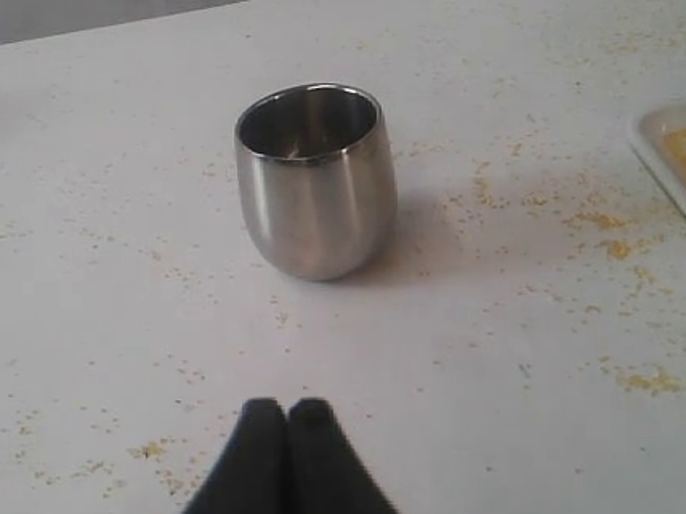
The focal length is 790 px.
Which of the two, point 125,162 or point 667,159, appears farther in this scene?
point 125,162

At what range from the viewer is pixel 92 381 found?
337mm

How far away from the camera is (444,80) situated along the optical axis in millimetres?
520

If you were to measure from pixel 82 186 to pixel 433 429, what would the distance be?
0.277m

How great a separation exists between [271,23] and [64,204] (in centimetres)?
25.4

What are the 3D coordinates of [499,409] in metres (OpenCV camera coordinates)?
(0.059, 0.058, 0.308)

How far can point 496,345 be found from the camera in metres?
0.334

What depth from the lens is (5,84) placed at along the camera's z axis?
60.3 centimetres

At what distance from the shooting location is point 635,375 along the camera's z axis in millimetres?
315

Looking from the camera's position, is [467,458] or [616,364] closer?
[467,458]

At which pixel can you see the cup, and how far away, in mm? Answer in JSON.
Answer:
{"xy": [314, 181], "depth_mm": 329}

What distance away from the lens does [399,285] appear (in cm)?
36.9

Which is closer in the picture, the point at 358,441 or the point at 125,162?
the point at 358,441

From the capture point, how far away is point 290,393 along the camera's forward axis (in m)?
0.322

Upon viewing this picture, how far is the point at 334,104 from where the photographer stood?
14.82 inches

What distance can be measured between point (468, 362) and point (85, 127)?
1.084 feet

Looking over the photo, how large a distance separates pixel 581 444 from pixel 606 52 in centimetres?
31.8

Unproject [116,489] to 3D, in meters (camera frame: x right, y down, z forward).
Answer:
(-0.085, 0.087, 0.292)
